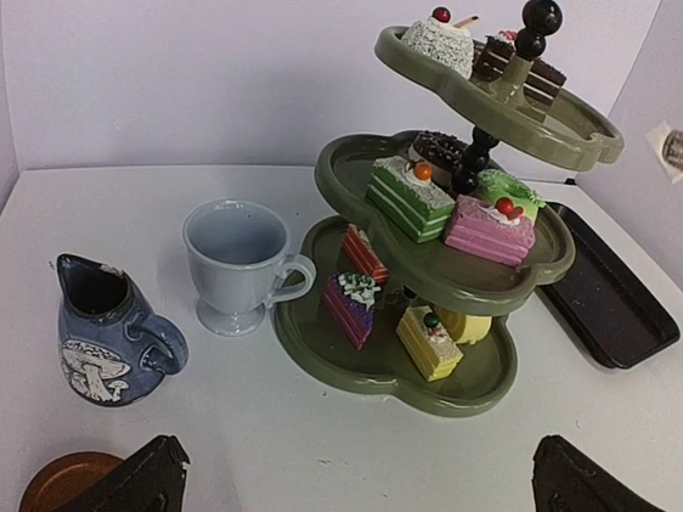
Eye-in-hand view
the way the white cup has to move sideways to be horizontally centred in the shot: right.
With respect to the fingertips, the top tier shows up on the right side of the frame.
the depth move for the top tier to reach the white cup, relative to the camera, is farther
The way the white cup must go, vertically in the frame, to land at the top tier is up.
